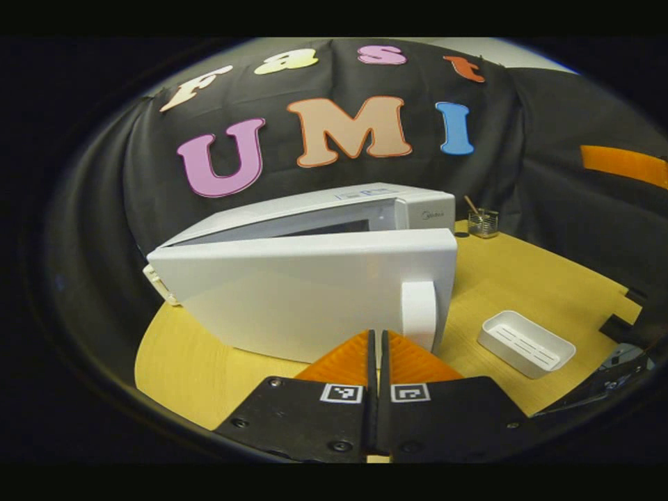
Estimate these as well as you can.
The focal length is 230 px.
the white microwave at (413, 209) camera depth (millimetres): 238
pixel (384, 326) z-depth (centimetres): 17.7
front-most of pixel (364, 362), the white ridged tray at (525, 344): pixel (364, 362)
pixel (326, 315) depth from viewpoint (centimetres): 18.2
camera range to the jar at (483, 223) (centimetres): 54.7
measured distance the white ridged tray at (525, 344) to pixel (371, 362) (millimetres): 269
